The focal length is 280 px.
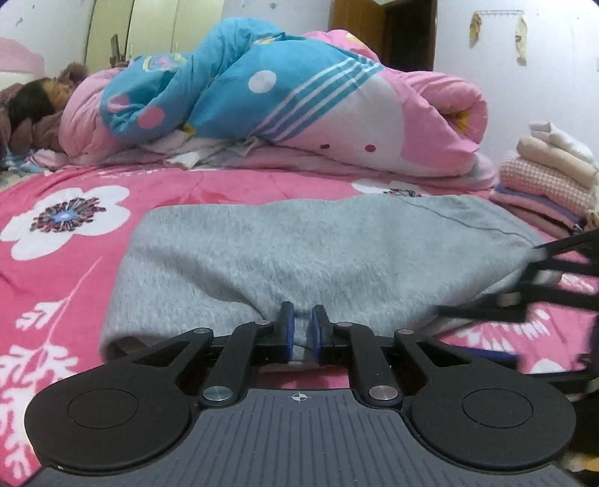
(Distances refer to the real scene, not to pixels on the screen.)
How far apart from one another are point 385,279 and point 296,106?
0.437m

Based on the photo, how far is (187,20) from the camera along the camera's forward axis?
1470mm

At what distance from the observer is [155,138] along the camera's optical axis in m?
0.583

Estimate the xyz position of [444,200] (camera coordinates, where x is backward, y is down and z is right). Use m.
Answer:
(-0.381, -0.069, 0.220)

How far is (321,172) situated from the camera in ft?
1.955

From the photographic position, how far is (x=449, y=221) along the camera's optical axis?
33.8 cm

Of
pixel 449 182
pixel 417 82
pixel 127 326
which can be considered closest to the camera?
pixel 127 326

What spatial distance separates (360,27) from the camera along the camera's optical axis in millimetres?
2117

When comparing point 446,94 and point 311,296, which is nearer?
point 311,296

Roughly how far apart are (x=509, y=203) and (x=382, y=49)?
2.729 m

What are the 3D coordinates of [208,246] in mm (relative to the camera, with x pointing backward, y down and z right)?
(-202, 0, -68)

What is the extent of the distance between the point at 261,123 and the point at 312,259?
0.442 meters

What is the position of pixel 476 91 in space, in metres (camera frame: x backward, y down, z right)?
(-0.572, -0.426, 0.488)

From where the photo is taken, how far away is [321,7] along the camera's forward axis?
2071 millimetres

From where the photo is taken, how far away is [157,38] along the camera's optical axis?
56.64 inches

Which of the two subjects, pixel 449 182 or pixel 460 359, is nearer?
pixel 460 359

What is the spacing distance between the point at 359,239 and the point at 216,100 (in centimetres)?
48.6

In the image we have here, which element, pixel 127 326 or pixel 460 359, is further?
pixel 127 326

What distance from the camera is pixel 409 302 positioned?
166mm

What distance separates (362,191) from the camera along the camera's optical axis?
0.532 metres

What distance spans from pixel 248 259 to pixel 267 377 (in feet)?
0.266

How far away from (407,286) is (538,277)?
9.6cm

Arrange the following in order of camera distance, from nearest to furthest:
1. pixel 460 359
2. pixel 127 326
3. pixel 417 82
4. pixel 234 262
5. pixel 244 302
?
pixel 460 359 → pixel 127 326 → pixel 244 302 → pixel 234 262 → pixel 417 82
